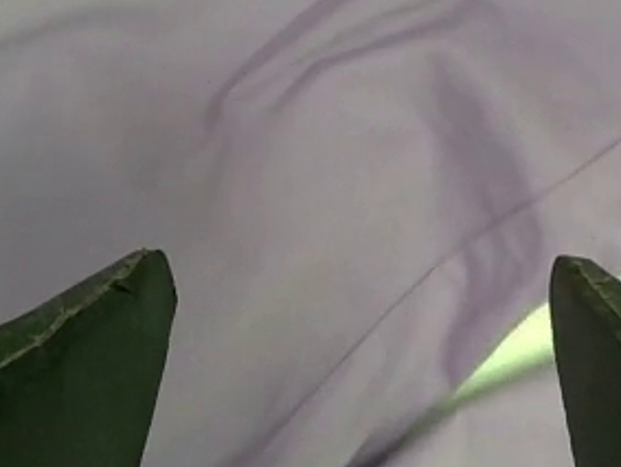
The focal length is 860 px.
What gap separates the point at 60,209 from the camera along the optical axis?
257mm

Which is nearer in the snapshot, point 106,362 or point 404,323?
point 106,362

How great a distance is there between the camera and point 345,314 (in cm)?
27.5

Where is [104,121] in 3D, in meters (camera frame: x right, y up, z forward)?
(-0.059, 0.033, 0.253)

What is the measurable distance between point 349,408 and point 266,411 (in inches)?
1.05

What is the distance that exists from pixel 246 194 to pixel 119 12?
64 millimetres

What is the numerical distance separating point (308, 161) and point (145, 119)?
4.9 centimetres

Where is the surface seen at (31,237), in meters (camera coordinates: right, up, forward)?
(-0.080, -0.001, 0.257)

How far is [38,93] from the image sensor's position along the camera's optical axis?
249 millimetres

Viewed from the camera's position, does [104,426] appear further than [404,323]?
No

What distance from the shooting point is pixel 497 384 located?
28.8 cm

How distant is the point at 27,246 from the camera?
0.845ft

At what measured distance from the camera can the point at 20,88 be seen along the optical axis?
0.25 metres

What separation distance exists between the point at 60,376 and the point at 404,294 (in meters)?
0.18

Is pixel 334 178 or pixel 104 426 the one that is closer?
pixel 104 426

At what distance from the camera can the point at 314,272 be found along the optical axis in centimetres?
27.1

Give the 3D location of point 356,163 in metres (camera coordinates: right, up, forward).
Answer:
(0.015, 0.022, 0.266)

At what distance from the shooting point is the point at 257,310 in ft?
0.89

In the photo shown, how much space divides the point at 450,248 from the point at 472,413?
0.186ft

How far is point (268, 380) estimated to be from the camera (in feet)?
0.90

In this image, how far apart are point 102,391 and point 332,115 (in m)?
0.15
